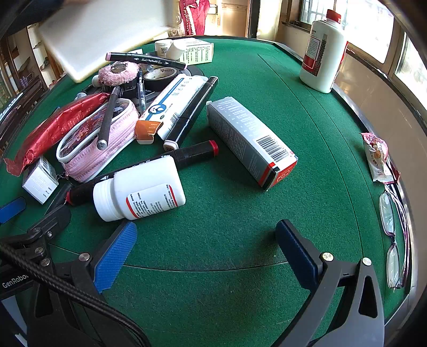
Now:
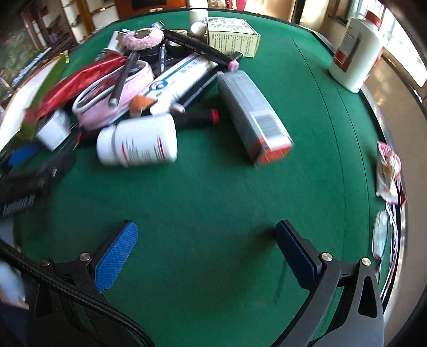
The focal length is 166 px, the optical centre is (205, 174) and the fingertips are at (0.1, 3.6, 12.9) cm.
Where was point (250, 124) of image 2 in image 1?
[256, 150]
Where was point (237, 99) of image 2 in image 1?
[234, 127]
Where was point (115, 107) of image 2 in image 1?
[104, 152]
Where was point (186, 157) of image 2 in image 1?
[194, 194]
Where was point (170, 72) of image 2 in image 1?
[154, 106]
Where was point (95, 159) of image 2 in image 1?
[93, 214]
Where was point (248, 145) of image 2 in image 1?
[255, 171]
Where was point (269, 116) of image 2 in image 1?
[270, 137]
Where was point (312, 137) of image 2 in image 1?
[306, 146]
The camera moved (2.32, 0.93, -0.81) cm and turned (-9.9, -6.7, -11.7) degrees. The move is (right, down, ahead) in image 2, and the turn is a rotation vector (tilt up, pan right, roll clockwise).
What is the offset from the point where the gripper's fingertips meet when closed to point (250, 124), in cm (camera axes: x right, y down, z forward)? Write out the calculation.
Same point in image 1: (256, 150)
Lens distortion: small
With the camera's turn undone = (256, 150) rotated by (9.9, 6.7, 11.7) degrees = (288, 132)
Parallax in x = 288 - 250 = 38 px
Pixels from centre = 288 - 205 = 83 px
Depth = (focal length * move right - pixels from centre * move ahead) / parallax = (166 * 2.32 - 83 * (-0.81)) / 38 = (385.12 - (-67.23)) / 38 = 452.35 / 38 = 11.9 cm
Right of the camera ~ 3.5 cm
Down from the camera ~ -3.8 cm
Offset = (right, down, depth) - fingertips = (3.5, -3.8, 11.9) - (0.1, 3.6, 12.9) = (3.4, -7.4, -1.0) cm
Would closing now pinch that exact spot? no
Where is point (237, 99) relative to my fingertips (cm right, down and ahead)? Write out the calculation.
Same point in image 1: (234, 127)
Lens distortion: small
With the camera's turn undone = (234, 127) rotated by (9.9, 6.7, 11.7) degrees = (270, 102)
Parallax in x = 270 - 237 = 33 px
Pixels from centre = 270 - 205 = 65 px
Depth = (focal length * move right - pixels from centre * move ahead) / parallax = (166 * 2.32 - 65 * (-0.81)) / 33 = (385.12 - (-52.65)) / 33 = 437.77 / 33 = 13.3 cm
Right of the camera ~ 2.8 cm
Down from the camera ~ -6.6 cm
Offset = (right, down, depth) - fingertips = (2.8, -6.6, 13.3) - (0.1, 3.6, 12.9) = (2.7, -10.2, 0.4) cm
Would closing now pinch that exact spot? no
